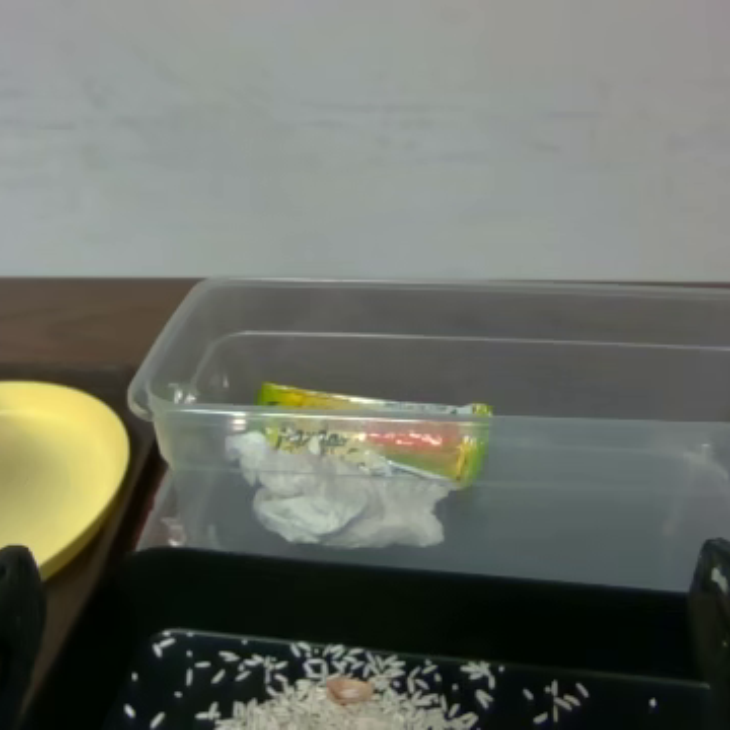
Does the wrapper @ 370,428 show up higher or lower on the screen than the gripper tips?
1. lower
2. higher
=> 2.
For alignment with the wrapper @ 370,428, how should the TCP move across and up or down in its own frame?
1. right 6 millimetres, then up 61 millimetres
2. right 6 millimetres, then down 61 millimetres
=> 2.
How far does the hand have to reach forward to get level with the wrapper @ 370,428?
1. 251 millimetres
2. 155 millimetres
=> 2.
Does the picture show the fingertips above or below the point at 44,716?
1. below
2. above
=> 2.
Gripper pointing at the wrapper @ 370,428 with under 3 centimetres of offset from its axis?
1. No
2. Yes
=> 1.
